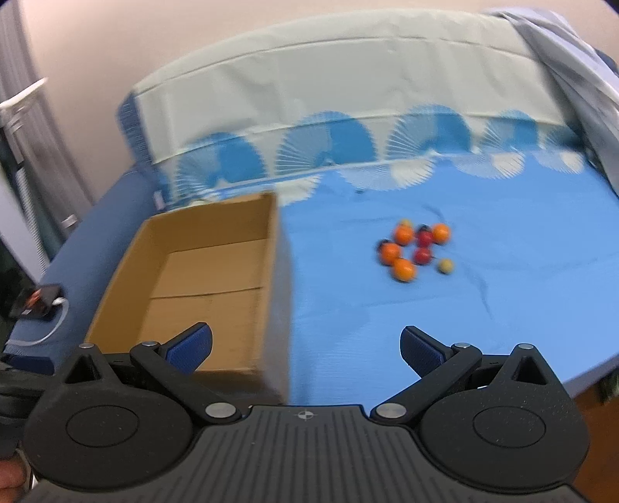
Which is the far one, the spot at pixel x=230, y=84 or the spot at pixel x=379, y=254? the spot at pixel x=230, y=84
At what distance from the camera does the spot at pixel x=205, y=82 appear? 624 mm
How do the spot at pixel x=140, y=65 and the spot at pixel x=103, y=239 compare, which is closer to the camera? the spot at pixel x=103, y=239
